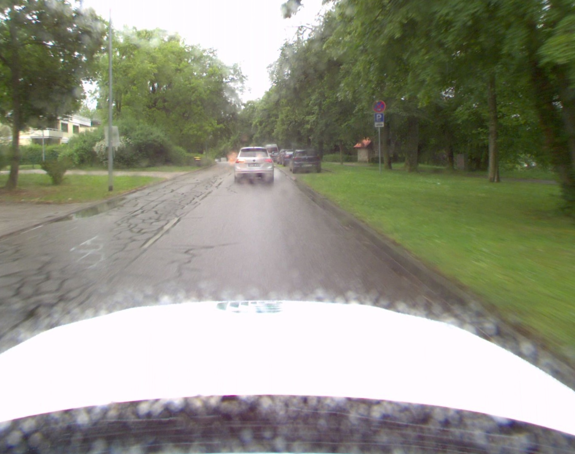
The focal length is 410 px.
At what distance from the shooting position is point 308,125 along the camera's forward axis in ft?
154

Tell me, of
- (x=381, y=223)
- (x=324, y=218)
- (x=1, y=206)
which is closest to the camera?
(x=381, y=223)

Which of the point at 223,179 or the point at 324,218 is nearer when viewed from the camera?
the point at 324,218

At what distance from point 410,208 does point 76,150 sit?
2892 cm

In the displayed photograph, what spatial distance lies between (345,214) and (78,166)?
27.8 meters

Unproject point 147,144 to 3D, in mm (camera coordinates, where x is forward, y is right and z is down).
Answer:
(31610, -11396, -6471)

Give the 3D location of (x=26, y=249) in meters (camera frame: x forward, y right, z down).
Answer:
(6.62, -4.38, 0.38)

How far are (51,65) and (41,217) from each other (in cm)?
840

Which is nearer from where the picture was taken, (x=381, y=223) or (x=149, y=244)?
(x=149, y=244)

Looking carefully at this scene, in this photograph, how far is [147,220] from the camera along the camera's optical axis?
8919 mm

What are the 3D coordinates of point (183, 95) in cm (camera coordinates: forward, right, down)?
(4055, -1104, -1347)

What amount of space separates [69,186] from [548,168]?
16372 millimetres

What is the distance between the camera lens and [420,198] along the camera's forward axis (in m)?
11.7

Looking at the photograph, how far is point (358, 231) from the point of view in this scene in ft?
25.5

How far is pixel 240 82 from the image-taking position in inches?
1793

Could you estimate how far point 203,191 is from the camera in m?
15.2

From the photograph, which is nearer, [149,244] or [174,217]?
[149,244]

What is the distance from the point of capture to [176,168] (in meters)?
32.8

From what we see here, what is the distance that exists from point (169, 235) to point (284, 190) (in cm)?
844

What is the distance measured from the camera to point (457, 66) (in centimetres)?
994

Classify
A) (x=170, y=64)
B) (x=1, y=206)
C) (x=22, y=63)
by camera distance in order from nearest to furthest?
(x=1, y=206), (x=22, y=63), (x=170, y=64)

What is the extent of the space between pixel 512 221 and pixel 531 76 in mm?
3167

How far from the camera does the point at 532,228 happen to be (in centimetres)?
758
